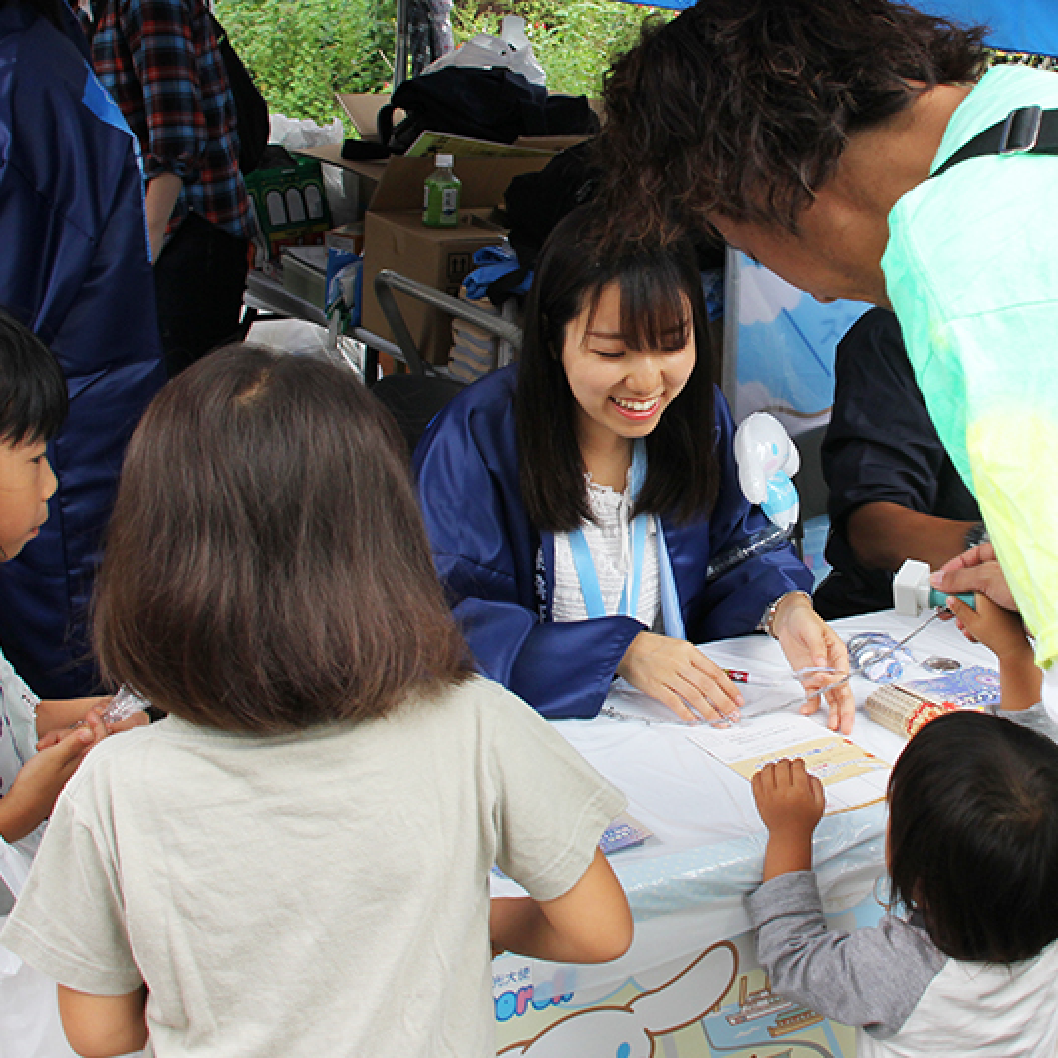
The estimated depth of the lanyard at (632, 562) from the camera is 2.28 metres.
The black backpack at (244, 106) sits 3.65 metres from the camera.
